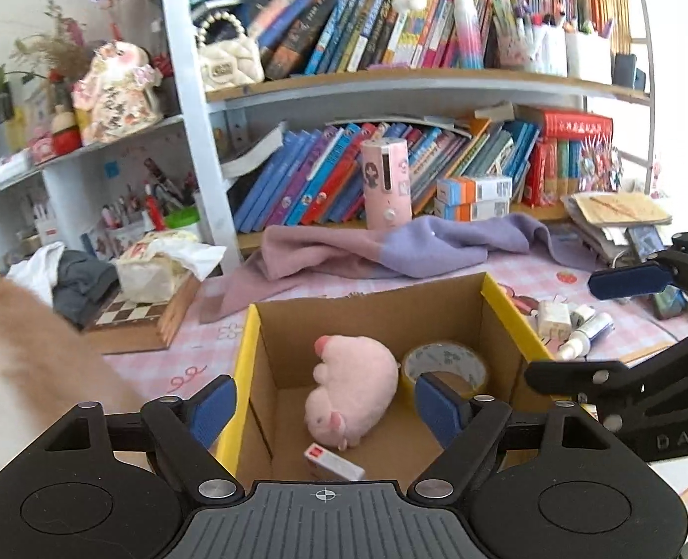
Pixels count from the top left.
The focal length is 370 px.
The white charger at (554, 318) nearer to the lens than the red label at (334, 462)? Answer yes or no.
no
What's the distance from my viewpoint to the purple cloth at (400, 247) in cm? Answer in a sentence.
The depth is 55.6 cm.
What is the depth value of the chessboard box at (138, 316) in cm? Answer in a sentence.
Its depth is about 47.6 cm.
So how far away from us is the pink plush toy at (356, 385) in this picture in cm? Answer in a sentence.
It's roughly 31.4 cm from the lens.
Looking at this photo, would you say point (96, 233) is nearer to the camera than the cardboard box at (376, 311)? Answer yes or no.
no
